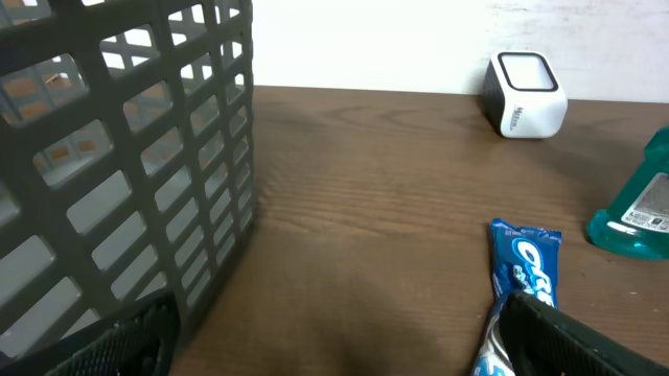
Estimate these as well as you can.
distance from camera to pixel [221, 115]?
7.6 inches

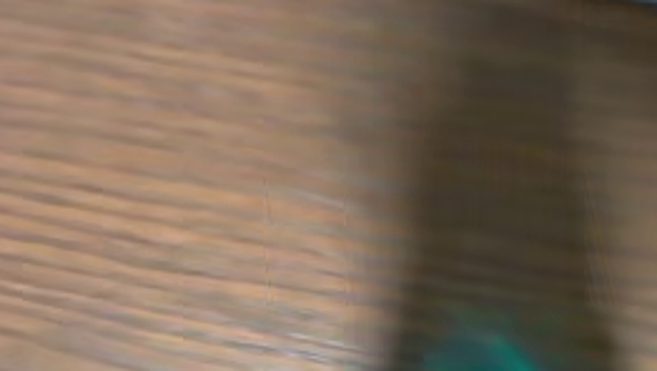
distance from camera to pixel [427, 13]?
8.9 inches

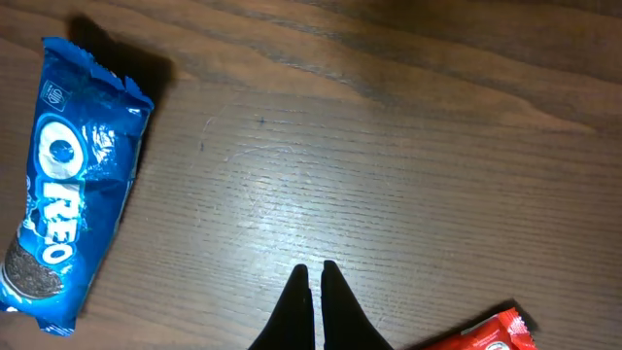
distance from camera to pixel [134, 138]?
6.5 inches

